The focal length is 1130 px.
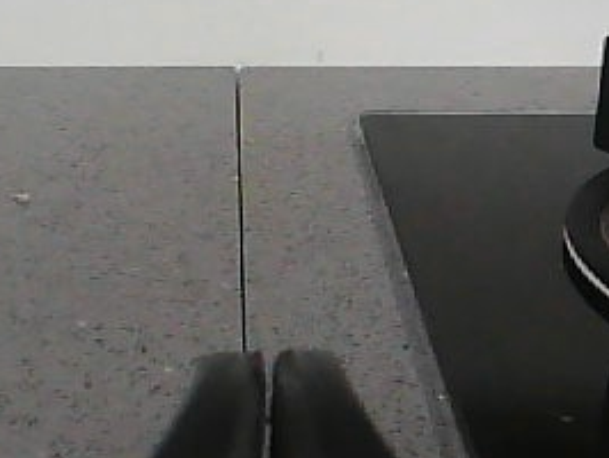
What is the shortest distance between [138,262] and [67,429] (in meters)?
0.109

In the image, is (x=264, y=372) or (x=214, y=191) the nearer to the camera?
(x=264, y=372)

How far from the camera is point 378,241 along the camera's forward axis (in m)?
0.459

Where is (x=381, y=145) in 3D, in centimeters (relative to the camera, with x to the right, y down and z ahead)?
(3.7, -4.0, 54.0)

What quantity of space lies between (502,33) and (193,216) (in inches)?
10.64

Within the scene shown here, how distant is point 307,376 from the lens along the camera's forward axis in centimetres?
11.3

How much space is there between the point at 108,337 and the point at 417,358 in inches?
4.05

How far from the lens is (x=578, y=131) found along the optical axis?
1.799 feet

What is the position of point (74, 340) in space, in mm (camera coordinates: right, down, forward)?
(-77, 37, 381)

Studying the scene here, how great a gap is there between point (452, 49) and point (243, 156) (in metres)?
0.187

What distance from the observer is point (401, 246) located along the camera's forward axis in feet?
1.449

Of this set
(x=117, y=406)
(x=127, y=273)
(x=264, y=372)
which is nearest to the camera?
(x=264, y=372)

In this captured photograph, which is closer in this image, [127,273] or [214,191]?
[127,273]

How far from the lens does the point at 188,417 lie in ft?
0.334

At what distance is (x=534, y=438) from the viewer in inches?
12.76

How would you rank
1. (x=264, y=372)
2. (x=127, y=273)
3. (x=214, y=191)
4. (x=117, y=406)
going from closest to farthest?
(x=264, y=372)
(x=117, y=406)
(x=127, y=273)
(x=214, y=191)

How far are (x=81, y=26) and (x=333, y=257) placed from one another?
281 mm

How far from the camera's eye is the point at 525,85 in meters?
0.644

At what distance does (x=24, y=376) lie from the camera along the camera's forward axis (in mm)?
360

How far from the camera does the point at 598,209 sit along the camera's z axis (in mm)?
448

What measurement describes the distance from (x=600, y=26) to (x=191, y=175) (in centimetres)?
28.3

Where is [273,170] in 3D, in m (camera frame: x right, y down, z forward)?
(-0.014, -0.027, 0.524)
